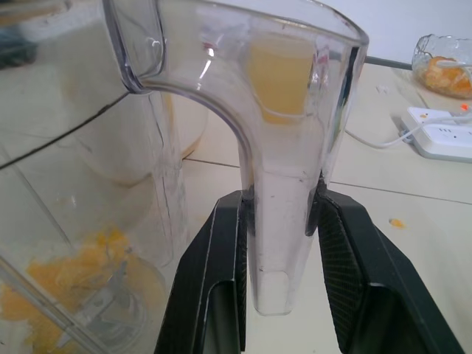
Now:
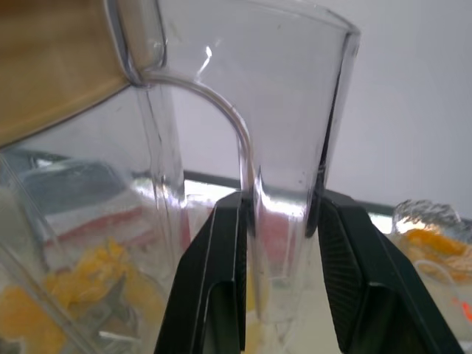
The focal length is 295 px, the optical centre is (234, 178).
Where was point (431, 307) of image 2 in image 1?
on the gripper
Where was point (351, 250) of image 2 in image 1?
on the gripper
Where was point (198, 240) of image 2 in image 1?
on the gripper
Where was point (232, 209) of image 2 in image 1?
on the gripper
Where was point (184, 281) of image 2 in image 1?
on the gripper
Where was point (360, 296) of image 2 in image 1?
on the gripper
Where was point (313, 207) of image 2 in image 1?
on the gripper
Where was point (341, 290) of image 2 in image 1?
on the gripper
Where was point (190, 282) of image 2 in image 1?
on the gripper
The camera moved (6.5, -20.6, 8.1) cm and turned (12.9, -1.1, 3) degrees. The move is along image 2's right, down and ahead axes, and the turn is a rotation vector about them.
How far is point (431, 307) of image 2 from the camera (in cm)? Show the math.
In image 1: it moves with the camera, so can't triangulate
Depth by eye: about 5.9 cm
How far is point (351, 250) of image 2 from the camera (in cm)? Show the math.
In image 1: it moves with the camera, so can't triangulate
Depth by eye: about 6.6 cm
